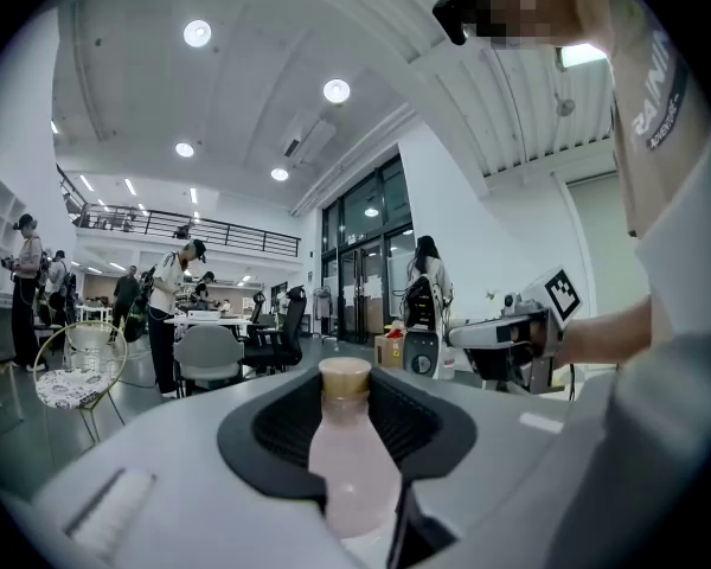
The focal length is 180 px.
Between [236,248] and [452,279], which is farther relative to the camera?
[236,248]

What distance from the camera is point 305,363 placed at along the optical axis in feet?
9.034

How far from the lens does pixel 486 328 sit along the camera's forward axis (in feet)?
0.592

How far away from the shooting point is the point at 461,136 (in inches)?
52.99

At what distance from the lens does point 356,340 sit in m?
4.381

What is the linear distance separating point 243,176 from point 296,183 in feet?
6.061

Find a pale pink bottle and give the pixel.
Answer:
(353, 464)

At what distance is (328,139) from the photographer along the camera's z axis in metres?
3.865

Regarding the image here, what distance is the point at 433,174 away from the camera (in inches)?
110.15

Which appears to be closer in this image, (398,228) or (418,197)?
(418,197)

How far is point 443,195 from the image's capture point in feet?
8.723

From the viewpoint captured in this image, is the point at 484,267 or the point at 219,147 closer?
the point at 484,267

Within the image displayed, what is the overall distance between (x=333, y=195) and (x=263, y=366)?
516.8 centimetres

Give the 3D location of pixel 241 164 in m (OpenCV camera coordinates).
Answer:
(-3.635, -3.881, 4.471)

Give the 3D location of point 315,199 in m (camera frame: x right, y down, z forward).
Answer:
(-1.344, -2.910, 5.695)

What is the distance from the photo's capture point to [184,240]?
3701mm

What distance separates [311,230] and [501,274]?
5485 mm

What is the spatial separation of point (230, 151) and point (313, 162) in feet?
8.487
